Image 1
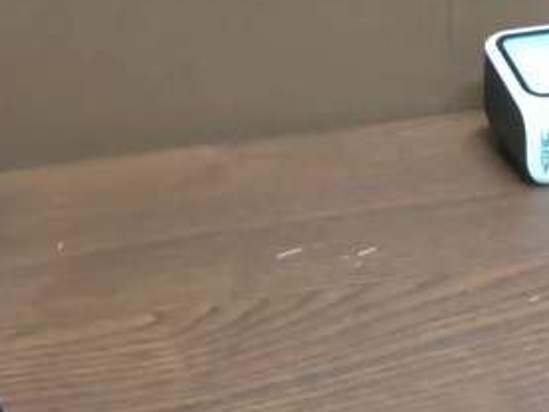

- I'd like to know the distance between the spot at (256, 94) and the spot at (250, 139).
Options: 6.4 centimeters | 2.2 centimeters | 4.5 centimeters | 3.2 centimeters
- 4.5 centimeters
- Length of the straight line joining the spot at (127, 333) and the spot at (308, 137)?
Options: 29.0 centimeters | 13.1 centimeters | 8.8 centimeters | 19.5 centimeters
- 29.0 centimeters
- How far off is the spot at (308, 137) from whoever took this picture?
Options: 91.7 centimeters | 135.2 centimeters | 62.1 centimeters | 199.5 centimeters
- 62.1 centimeters
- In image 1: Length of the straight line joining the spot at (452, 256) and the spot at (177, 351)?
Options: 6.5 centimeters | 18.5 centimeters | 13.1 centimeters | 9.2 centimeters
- 18.5 centimeters
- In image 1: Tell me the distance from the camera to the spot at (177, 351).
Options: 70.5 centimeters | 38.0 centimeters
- 38.0 centimeters
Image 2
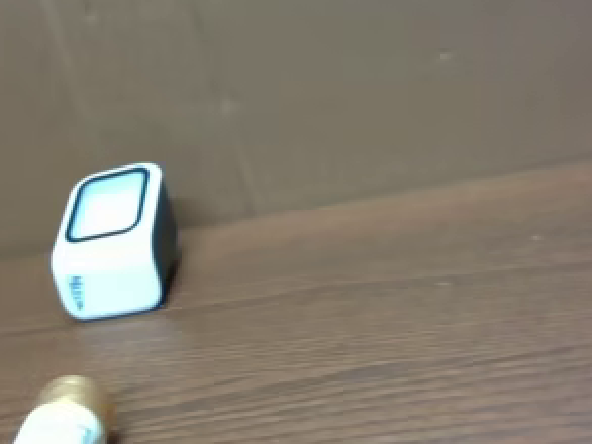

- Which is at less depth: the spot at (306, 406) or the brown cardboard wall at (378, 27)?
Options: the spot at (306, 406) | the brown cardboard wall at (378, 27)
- the spot at (306, 406)
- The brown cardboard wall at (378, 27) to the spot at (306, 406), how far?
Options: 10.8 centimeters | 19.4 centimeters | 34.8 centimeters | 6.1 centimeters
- 34.8 centimeters
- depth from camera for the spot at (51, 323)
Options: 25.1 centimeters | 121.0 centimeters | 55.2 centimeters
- 55.2 centimeters
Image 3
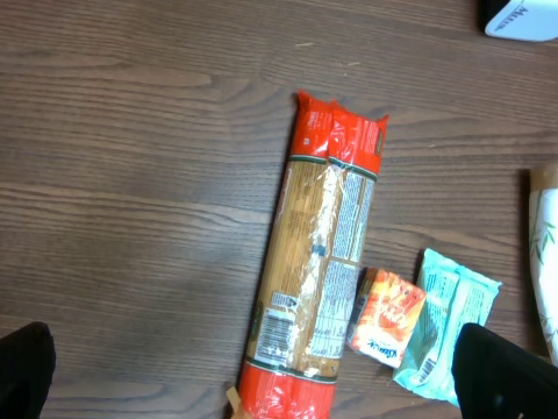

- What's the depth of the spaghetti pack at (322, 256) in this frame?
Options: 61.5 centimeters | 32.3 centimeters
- 32.3 centimeters
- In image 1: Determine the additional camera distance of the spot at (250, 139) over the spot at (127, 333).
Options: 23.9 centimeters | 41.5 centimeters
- 23.9 centimeters
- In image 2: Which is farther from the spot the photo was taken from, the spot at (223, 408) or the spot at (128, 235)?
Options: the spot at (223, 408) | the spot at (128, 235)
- the spot at (128, 235)
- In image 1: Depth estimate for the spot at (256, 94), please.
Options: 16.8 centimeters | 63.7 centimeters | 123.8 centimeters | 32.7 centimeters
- 63.7 centimeters
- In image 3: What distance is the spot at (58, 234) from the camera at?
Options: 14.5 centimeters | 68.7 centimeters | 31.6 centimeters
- 31.6 centimeters
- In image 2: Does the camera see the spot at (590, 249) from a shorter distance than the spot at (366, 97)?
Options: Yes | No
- Yes
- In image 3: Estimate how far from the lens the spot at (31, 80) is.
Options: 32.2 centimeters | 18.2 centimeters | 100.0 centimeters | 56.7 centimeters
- 32.2 centimeters
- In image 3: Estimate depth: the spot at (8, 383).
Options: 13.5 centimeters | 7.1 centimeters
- 7.1 centimeters
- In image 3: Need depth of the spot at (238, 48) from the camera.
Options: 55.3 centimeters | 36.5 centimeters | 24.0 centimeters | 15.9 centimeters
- 36.5 centimeters
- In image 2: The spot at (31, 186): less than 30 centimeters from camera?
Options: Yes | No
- No
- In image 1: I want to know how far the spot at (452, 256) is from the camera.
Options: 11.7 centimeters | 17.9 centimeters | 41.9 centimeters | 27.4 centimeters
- 41.9 centimeters
